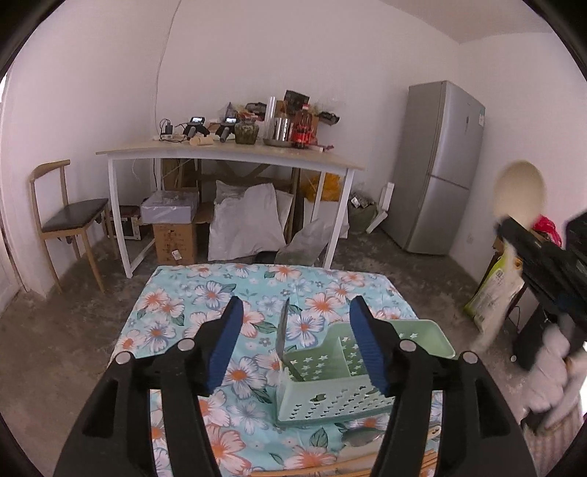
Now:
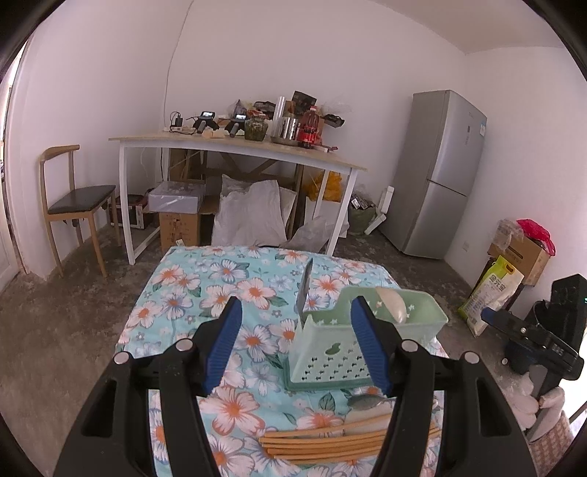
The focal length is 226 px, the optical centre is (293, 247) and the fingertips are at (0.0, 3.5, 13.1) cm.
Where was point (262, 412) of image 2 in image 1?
[248, 453]
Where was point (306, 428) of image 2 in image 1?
[295, 468]
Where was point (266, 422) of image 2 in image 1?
[252, 462]
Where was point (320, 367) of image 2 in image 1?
[311, 405]
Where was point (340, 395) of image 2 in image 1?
[334, 430]
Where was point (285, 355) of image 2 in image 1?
[274, 388]
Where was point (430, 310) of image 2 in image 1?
[434, 337]
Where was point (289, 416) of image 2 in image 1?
[276, 457]
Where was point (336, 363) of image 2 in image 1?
[329, 400]
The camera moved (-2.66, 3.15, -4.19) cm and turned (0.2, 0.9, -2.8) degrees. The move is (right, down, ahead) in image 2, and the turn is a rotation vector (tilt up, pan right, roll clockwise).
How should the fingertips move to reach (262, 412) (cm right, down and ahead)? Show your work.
In image 1: (248, 453)
Lens distortion: too large to triangulate
Depth ≈ 19.8 cm
Right of the camera ≈ -3.4 cm
Down from the camera ≈ 18.2 cm
Offset = (right, down, depth) - fingertips = (-3.4, 18.2, 19.8) - (0.0, 3.5, 13.1) = (-3.4, 14.7, 6.7) cm
If I closed now, would that point be between the fingertips? no
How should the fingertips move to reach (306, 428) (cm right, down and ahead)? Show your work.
In image 1: (295, 468)
Lens distortion: too large to triangulate
Depth ≈ 19.2 cm
Right of the camera ≈ 1.5 cm
Down from the camera ≈ 20.3 cm
Offset = (right, down, depth) - fingertips = (1.5, 20.3, 19.2) - (0.0, 3.5, 13.1) = (1.5, 16.8, 6.1) cm
If I closed now, would that point be between the fingertips? no
